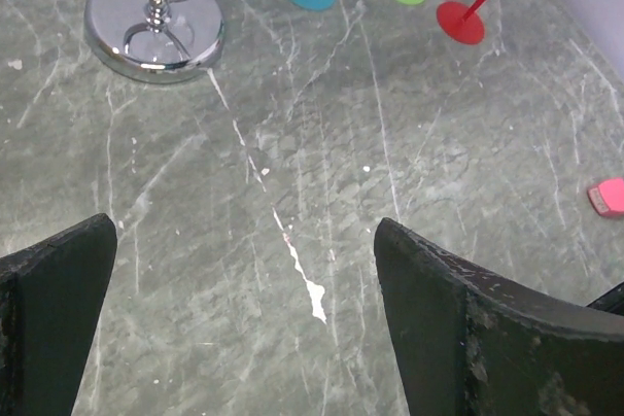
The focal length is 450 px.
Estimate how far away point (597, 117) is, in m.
0.60
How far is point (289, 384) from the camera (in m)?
0.37
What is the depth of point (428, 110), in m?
0.53
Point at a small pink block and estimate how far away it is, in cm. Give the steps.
Position in the image: (613, 200)
Edges: (604, 181), (620, 215)
Size in the image = √((620 − 604)² + (215 − 181)²) = 38 px
True size ≈ 4.3 cm
Depth = focal length × true size ÷ size in the image = 450 × 4.3 ÷ 38 = 50.9 cm
